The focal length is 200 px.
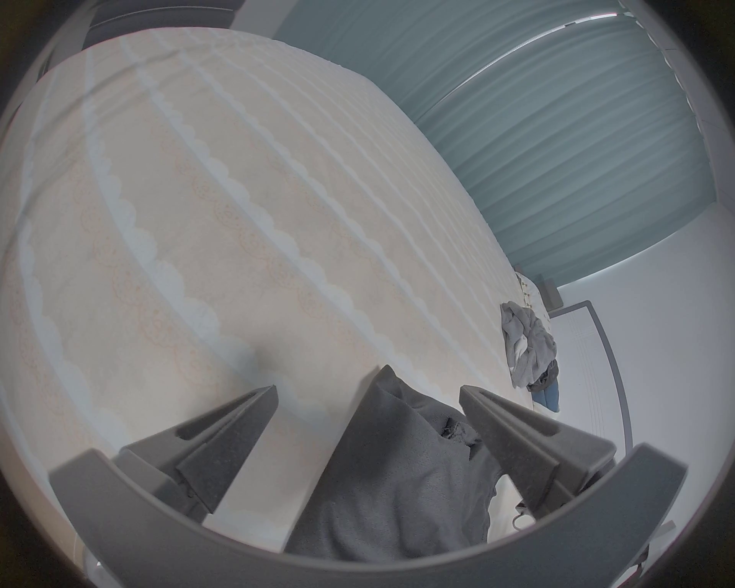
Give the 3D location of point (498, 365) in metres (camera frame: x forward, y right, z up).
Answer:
(0.346, 0.270, -0.146)

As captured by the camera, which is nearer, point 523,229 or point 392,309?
point 392,309

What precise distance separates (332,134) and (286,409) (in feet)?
1.064

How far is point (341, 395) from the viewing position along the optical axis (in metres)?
0.126

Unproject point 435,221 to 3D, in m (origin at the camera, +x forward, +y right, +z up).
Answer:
(0.361, 0.134, 0.141)

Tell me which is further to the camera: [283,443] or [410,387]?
[410,387]

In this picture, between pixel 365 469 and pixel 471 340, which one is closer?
pixel 365 469

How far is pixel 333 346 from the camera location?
13.6 cm

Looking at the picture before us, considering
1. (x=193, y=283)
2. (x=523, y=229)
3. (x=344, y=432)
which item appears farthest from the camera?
(x=523, y=229)

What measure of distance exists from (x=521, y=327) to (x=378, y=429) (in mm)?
526

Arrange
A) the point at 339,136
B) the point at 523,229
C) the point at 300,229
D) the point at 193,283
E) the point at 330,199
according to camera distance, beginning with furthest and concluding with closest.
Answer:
the point at 523,229 → the point at 339,136 → the point at 330,199 → the point at 300,229 → the point at 193,283

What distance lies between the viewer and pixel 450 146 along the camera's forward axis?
1.088m

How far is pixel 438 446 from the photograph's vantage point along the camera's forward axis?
127 millimetres

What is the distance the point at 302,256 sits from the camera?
144 mm

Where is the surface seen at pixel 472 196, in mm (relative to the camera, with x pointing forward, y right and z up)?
(1233, 759, 691)

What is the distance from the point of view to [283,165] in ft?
0.523

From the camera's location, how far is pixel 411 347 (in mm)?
189

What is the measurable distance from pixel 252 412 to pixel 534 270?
1.929 metres

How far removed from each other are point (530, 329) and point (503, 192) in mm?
1154

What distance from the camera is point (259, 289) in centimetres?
11.5

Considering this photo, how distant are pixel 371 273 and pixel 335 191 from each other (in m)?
0.097

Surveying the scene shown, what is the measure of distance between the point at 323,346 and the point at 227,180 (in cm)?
14.4

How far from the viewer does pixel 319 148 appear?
0.204 meters
